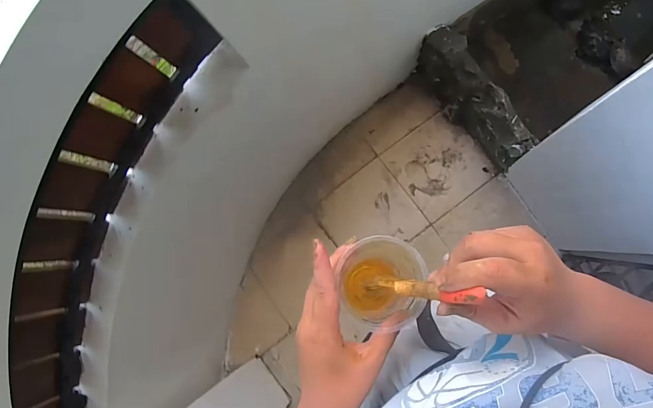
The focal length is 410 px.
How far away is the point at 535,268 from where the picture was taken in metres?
0.25

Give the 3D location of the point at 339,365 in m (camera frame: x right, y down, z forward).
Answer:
(0.008, 0.140, 0.340)

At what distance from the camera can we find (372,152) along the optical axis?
157.6 centimetres

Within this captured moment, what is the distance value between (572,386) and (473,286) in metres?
0.10

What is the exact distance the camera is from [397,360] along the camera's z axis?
0.43 meters

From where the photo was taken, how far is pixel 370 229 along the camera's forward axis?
151.2 cm

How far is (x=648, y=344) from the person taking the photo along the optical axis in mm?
272

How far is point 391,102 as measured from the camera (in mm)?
1613

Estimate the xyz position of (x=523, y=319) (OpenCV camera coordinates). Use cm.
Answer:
(15.0, 8.9, 28.0)

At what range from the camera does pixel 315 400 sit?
34.6 cm

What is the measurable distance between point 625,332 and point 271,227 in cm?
145.6

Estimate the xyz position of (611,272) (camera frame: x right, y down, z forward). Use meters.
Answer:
(0.829, 0.192, 0.982)

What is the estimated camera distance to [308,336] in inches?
13.54

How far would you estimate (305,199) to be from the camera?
159.8cm
